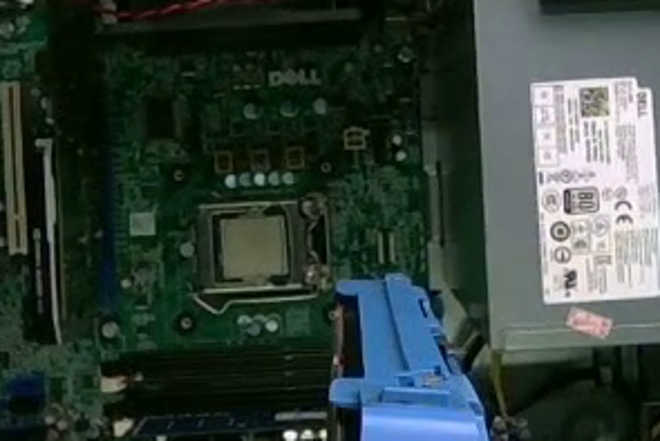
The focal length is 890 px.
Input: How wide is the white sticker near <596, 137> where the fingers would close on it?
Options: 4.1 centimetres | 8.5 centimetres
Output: 4.1 centimetres
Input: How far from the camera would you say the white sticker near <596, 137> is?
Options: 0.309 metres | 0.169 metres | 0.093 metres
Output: 0.309 metres
